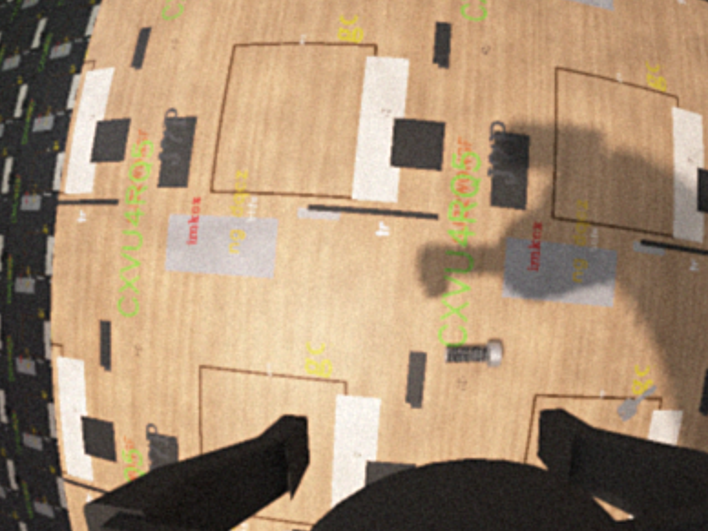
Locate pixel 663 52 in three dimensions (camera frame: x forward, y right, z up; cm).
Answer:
(41.7, 34.8, 25.8)

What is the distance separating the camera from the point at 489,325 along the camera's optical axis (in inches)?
16.95

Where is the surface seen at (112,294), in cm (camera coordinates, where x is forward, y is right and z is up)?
(46.7, -26.7, -2.7)

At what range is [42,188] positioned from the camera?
3.889ft

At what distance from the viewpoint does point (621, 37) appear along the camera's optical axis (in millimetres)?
423

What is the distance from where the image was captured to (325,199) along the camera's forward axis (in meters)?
0.447

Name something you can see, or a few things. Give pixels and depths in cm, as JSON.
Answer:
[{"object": "bolt", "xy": [475, 354], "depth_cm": 41.4}, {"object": "key", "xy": [632, 404], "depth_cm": 41.1}]

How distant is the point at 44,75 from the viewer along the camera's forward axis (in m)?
1.199

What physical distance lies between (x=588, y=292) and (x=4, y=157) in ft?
5.359

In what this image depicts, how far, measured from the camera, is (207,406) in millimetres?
454

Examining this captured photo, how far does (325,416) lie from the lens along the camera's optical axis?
17.44 inches

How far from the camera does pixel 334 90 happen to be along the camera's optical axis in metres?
0.449

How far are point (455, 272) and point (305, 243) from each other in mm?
146

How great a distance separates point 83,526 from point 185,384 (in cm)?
27.6

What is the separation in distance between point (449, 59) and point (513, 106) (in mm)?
81
